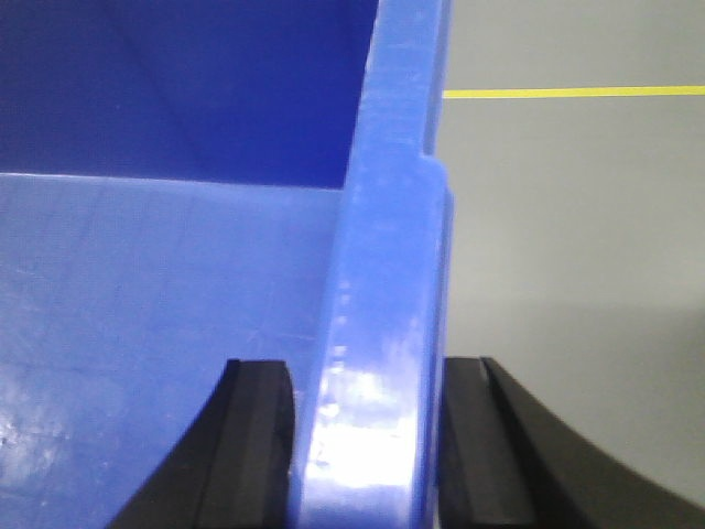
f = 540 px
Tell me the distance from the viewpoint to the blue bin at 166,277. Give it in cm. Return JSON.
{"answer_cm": 30}
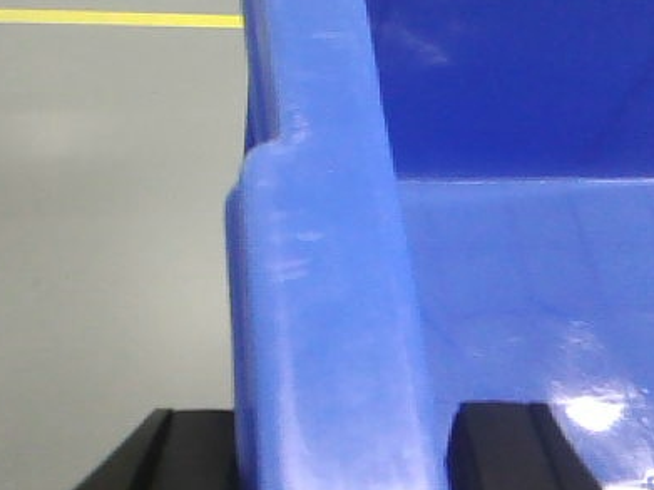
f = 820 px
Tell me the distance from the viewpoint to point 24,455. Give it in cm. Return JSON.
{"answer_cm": 135}
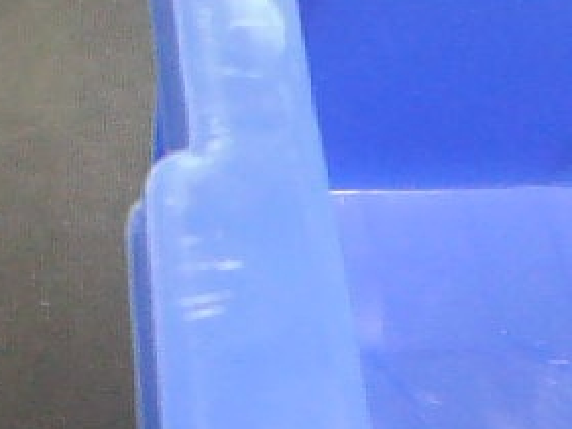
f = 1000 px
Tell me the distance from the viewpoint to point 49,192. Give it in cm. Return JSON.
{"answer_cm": 70}
